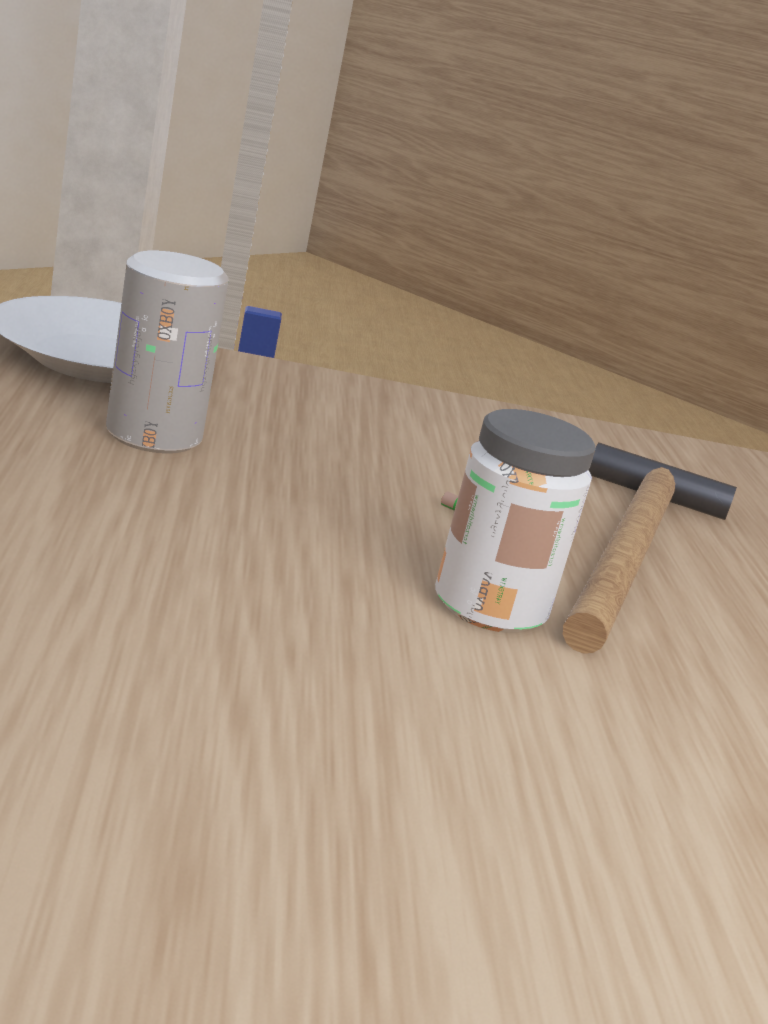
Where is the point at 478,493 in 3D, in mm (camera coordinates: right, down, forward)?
(51, -10, 652)

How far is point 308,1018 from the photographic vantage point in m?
0.402

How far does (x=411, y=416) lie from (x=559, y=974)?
595 mm

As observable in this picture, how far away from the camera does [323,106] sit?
4.287m

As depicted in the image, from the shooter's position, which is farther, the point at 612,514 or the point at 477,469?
the point at 612,514

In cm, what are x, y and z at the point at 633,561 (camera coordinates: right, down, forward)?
(15.6, 3.1, 75.3)

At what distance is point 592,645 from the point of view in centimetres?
67.1

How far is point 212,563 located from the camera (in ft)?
2.229

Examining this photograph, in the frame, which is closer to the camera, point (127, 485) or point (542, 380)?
point (127, 485)

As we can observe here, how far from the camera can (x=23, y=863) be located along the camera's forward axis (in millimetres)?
438

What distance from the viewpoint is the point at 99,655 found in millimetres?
571

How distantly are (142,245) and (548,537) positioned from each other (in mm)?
2343

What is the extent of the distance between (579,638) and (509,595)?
48mm

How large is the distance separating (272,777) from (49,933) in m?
0.127

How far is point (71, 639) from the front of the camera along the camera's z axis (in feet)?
1.898

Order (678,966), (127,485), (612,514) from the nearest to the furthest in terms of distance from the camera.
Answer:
(678,966)
(127,485)
(612,514)

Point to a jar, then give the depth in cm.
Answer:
(515, 520), 64.4 cm

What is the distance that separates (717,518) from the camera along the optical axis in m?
0.920
